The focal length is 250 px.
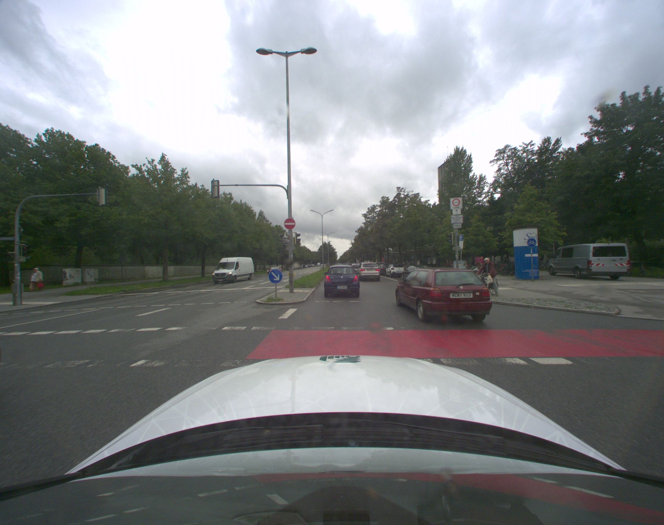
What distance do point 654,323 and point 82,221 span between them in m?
34.5

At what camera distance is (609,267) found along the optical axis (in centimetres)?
1520

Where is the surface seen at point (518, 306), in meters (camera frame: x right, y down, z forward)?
(6.30, 1.56, 8.58)

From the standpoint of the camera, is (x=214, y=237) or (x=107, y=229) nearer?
(x=107, y=229)

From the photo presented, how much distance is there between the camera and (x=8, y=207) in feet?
61.2

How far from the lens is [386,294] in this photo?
12.2 m

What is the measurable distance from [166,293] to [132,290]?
4.64m

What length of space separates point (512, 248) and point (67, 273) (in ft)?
144

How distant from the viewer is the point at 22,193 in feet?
66.7

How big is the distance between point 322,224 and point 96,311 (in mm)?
34150

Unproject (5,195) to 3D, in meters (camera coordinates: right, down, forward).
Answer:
(-25.80, -5.05, 19.37)

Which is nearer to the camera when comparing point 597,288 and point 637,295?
point 637,295

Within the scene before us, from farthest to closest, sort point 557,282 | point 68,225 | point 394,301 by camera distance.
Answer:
point 68,225 → point 557,282 → point 394,301

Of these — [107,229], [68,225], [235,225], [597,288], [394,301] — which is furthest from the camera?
[235,225]

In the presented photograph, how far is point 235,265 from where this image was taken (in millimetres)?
25395

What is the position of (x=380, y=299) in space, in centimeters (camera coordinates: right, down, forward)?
(186, 162, 1068)

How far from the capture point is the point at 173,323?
264 inches

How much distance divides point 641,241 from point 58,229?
54.6 meters

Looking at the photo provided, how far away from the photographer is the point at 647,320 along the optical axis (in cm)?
653

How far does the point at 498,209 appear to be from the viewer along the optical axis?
1483 inches

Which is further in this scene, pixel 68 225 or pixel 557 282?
pixel 68 225

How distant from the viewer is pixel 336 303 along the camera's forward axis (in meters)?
10.3

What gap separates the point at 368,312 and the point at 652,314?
818 cm
